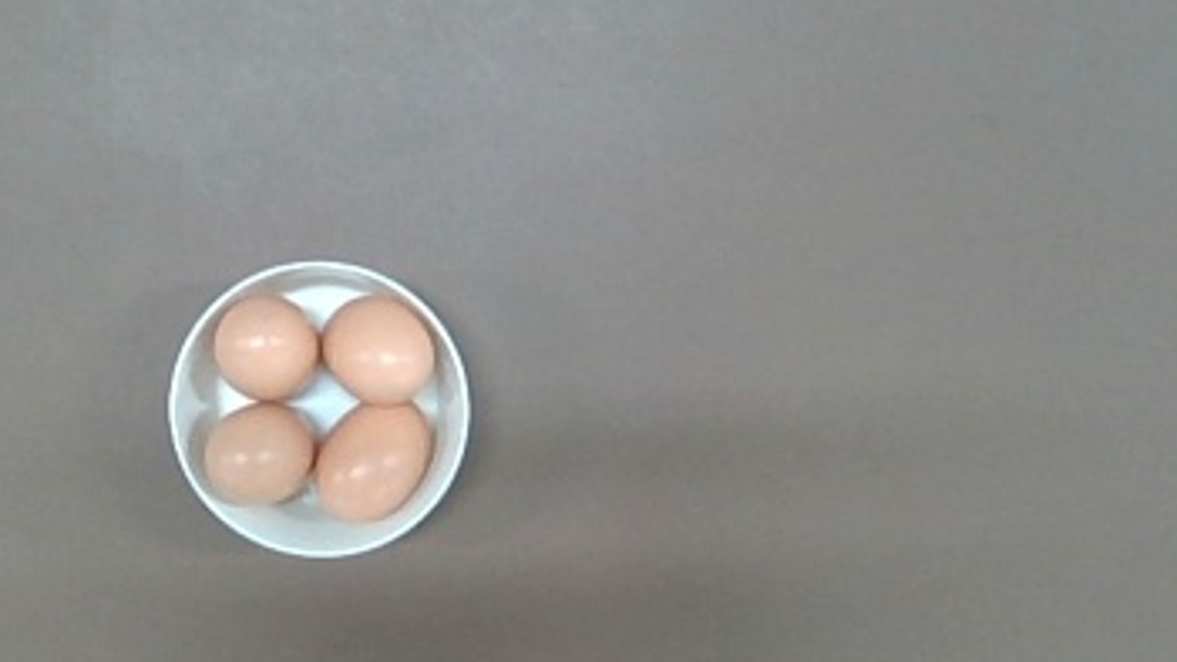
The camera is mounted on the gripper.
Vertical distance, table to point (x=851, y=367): 0.000 metres.
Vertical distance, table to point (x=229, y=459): 0.050 metres.
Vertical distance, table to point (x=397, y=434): 0.043 metres.
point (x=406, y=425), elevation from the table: 0.040 metres.
